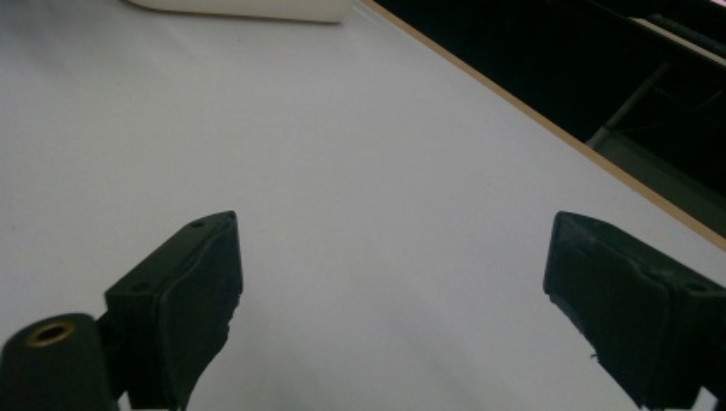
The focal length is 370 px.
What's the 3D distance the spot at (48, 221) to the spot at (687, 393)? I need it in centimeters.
about 20.6 centimeters
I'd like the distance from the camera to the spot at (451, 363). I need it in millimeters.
about 167 millimeters
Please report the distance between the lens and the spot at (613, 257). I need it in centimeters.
about 7.3 centimeters
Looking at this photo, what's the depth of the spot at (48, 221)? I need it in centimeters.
about 15.2 centimeters
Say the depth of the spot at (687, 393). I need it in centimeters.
about 6.3 centimeters
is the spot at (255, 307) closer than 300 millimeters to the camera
yes
